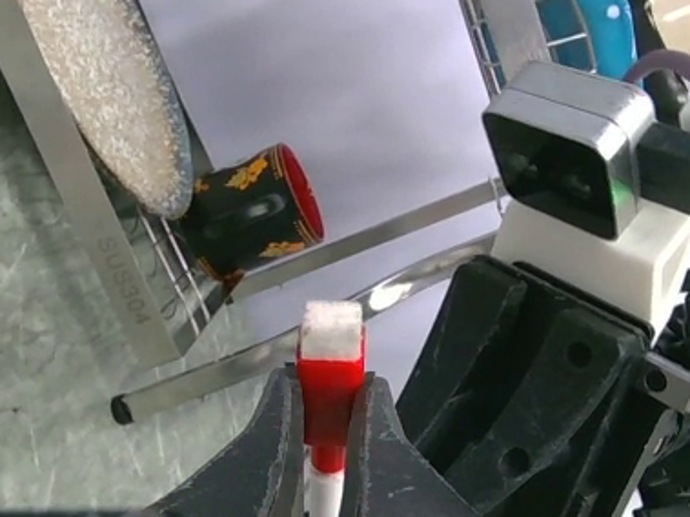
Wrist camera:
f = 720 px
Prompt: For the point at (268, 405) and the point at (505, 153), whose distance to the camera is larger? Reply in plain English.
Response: The more distant is the point at (505, 153).

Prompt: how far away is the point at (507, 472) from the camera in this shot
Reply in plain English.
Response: It's about 18.3 cm away.

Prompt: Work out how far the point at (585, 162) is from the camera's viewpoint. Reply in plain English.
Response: The camera is 18.6 cm from the point at (585, 162).

